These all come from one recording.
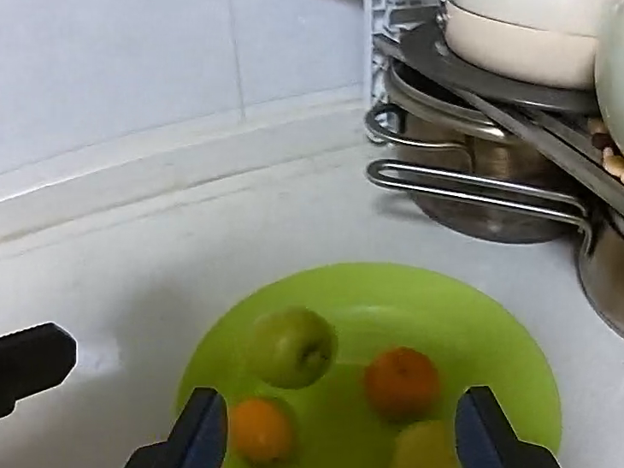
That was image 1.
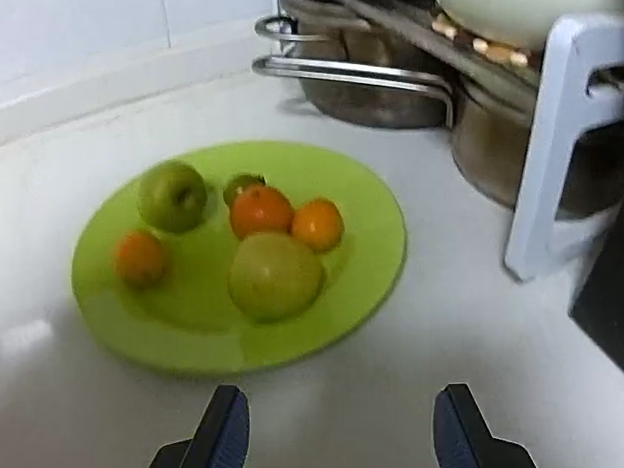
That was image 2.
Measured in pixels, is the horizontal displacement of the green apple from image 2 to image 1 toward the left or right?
right
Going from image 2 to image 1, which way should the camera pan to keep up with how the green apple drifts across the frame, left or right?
right
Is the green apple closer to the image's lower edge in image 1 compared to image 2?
yes
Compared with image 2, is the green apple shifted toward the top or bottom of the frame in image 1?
bottom
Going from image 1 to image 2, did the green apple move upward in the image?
yes
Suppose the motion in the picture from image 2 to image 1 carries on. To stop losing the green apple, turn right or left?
right
